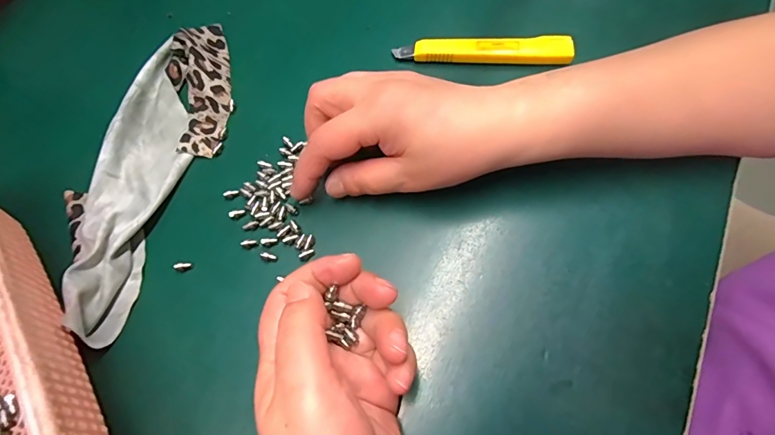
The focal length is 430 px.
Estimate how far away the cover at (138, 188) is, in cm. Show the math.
Endpoints: (222, 30), (64, 325)
Actual size: about 23.0 cm
Size in pixels = sqrt((222 - 64)^2 + (325 - 30)^2) = 335 px
Depth = focal length * actual size / size in pixels = 430 * 23.0 / 335 = 29.5 cm
